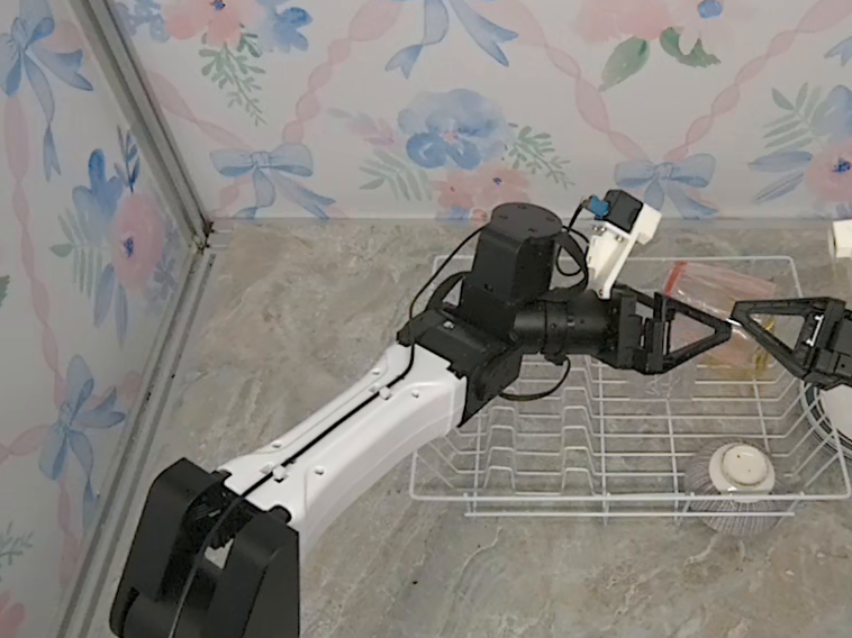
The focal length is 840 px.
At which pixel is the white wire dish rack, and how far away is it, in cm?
(735, 416), 102.7 cm
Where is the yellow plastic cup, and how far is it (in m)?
(752, 365), 0.709 m
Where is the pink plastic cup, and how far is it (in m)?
(708, 286), 1.166 m
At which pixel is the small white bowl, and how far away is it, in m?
(736, 467), 0.902 m
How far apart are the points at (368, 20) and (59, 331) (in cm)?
50.0
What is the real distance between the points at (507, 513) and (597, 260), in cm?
36.6
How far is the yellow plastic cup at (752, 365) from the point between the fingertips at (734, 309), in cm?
5.0
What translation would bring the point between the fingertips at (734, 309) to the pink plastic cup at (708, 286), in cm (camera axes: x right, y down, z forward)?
6.2, -3.3, 44.8
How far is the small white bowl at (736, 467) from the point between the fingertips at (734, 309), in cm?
25.4
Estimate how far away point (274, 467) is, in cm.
49.6
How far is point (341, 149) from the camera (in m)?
1.163
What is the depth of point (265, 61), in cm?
105.5
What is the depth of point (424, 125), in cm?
114.0
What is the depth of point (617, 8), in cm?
100.3
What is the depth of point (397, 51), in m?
1.052
